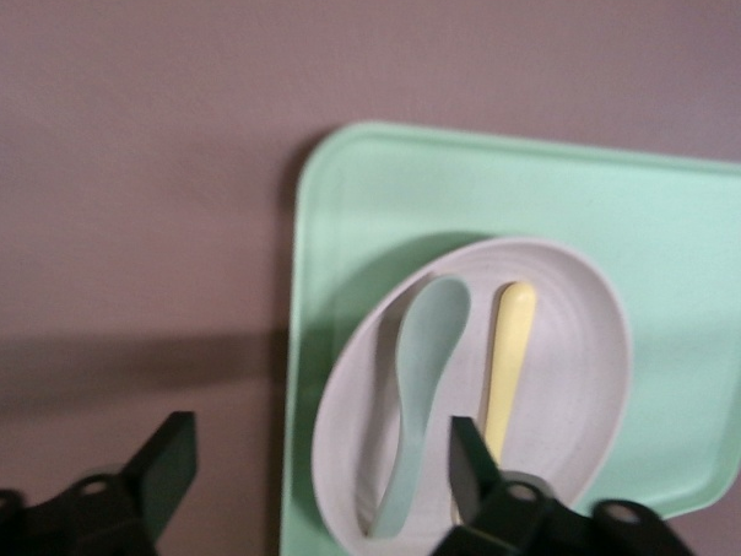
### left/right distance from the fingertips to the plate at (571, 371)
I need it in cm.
From here, 14.5 centimeters right.

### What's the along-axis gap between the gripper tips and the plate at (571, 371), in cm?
12.7 centimeters from the fingertips.

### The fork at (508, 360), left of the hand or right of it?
Right.

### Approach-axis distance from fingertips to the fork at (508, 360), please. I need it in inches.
Roughly 4.1 inches ahead of the tips.

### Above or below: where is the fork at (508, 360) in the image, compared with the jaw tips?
The fork at (508, 360) appears above the jaw tips in the image.

